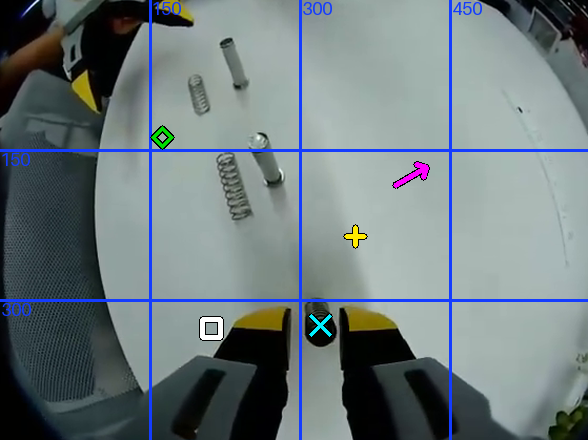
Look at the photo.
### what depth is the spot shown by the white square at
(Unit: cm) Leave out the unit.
15.0

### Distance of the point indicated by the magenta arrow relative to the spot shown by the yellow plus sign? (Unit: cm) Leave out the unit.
8.9

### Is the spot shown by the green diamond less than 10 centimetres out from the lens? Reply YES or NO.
NO

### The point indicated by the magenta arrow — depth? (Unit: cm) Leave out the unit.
16.2

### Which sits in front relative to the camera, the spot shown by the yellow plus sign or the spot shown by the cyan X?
spot shown by the cyan X

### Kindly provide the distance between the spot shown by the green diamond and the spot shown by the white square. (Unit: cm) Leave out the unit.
18.1

